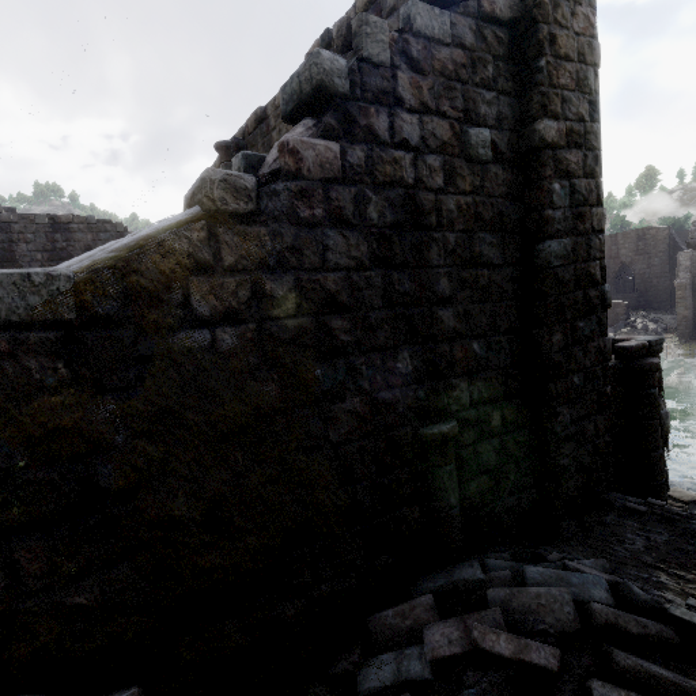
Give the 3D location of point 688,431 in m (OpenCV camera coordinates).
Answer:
(14.49, 3.54, 19.31)

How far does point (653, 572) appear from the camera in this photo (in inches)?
189

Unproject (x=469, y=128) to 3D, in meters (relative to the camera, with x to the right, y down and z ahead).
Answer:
(1.38, -2.52, 4.99)

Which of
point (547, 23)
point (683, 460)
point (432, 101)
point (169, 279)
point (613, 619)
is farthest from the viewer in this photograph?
point (683, 460)

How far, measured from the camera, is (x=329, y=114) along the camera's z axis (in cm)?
407

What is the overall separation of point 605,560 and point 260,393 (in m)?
4.07

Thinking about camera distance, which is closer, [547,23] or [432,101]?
[432,101]

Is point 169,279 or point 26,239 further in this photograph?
point 26,239

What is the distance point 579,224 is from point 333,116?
3.61 m

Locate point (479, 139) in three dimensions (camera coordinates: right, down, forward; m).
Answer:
(1.50, -2.42, 5.04)

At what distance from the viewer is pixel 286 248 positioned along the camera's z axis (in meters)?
3.87

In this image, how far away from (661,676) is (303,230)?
4.48m

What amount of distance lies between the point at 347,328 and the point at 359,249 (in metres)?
0.80

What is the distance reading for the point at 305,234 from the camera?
3971 millimetres

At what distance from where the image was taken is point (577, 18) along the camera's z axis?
5.54m

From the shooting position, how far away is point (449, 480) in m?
4.90

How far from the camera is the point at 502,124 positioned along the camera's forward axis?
17.4ft

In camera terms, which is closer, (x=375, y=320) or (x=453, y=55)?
(x=375, y=320)

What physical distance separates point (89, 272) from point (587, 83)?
250 inches

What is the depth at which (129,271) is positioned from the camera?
10.4 ft

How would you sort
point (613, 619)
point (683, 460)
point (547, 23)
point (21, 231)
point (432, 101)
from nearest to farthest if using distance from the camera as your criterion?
point (613, 619), point (432, 101), point (547, 23), point (683, 460), point (21, 231)

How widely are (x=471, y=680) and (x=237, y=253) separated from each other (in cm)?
390

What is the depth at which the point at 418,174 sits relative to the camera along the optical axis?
4.66 meters
